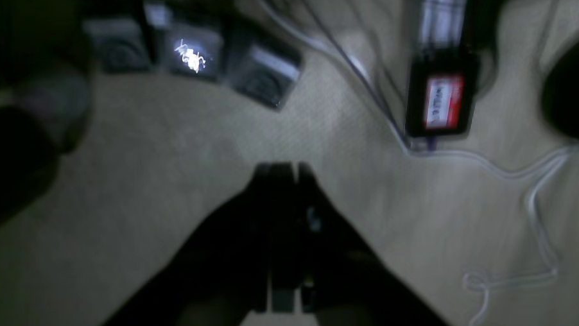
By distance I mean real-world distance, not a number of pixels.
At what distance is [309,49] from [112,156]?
47.1cm

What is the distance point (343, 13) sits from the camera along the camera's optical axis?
59.0 cm

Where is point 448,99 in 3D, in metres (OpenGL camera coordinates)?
(0.258, 0.103, -0.586)

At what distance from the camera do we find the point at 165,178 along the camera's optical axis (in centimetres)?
76.2

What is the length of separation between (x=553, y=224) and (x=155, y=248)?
0.932 m

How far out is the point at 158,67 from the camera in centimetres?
61.2

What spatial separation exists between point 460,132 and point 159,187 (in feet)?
2.018

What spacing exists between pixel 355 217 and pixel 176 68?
1.588ft

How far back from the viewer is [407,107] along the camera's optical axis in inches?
24.14

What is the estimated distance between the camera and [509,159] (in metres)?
0.715

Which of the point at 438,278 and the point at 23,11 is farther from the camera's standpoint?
the point at 438,278

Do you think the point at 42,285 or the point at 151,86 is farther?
the point at 42,285

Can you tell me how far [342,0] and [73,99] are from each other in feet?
1.726

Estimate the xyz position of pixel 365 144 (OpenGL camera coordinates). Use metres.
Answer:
(0.150, 0.036, -0.703)

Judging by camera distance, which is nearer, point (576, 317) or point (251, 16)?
point (251, 16)

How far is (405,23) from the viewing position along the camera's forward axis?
1.942ft

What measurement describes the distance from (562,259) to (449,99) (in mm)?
555

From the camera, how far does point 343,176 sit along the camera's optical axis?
742mm

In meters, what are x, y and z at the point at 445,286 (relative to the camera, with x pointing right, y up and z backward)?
(0.399, -0.317, -0.881)

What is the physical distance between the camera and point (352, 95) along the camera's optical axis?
2.152ft

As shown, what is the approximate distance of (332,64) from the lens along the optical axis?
0.631 meters
